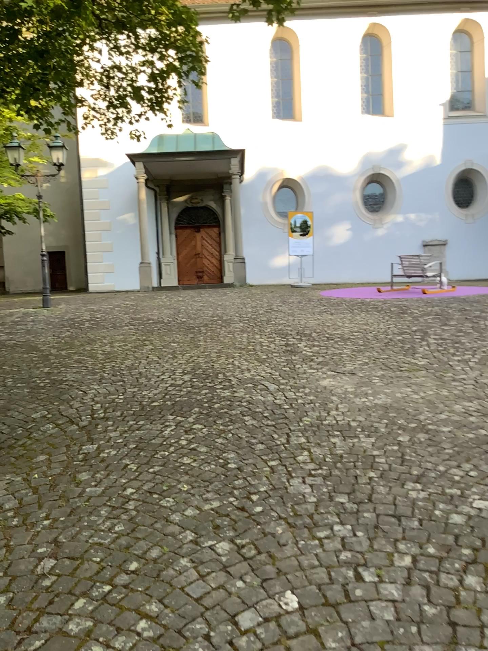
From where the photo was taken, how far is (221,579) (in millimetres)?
1990

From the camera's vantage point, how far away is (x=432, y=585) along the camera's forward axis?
1.90 meters

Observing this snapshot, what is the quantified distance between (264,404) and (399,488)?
1.76m

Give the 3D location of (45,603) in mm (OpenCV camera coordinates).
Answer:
(-708, 1020, 1935)

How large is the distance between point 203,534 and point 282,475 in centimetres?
69

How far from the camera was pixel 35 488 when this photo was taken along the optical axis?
298cm

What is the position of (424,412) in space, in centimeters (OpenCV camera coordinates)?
(130, 67, 385)

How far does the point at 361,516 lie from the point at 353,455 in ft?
2.42

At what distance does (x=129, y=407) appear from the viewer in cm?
442

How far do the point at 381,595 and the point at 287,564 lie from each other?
14.6 inches

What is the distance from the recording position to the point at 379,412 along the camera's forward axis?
12.9 ft

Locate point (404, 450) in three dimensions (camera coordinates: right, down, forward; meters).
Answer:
(0.94, 0.77, 3.15)

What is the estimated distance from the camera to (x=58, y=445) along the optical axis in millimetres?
3646

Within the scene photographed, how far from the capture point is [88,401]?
15.2 ft

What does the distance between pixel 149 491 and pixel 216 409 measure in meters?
1.45

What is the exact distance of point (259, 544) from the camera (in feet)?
7.29

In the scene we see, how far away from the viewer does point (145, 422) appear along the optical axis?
13.1 ft

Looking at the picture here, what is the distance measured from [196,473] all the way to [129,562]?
0.88m
